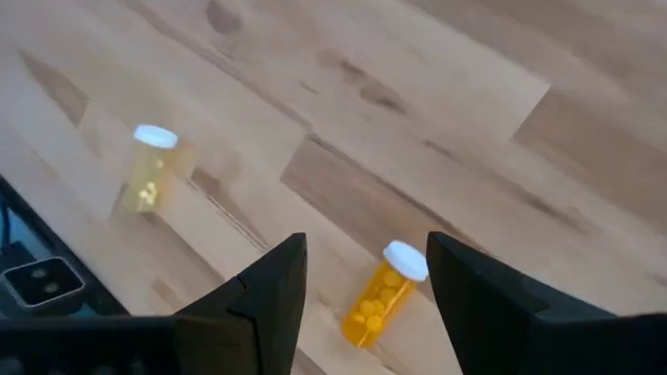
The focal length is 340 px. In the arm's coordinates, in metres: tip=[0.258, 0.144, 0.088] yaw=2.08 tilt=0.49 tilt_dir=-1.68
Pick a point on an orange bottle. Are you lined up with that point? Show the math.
Orange bottle: pixel (377, 295)
Where the gripper would land: (423, 207)
Gap right in the image ≈ -0.023 m
Gap up in the image ≈ -0.051 m
Image right, in the arm's axes = (cos(yaw), sin(yaw)) = (cos(2.08), sin(2.08)) = (-0.487, 0.873)
Image up, in the arm's axes = (-sin(yaw), cos(yaw)) = (-0.873, -0.487)
Move = gap right × image right + gap up × image up = -0.023 × (-0.487, 0.873) + (-0.051) × (-0.873, -0.487) = (0.056, 0.005) m
Goal = tip + move = (0.258, 0.144) + (0.056, 0.005) = (0.314, 0.149) m
Distance to move = √(0.056² + 0.005²) = 0.056 m
Lined up (within 0.02 m)? 0.056 ≥ 0.02, so no
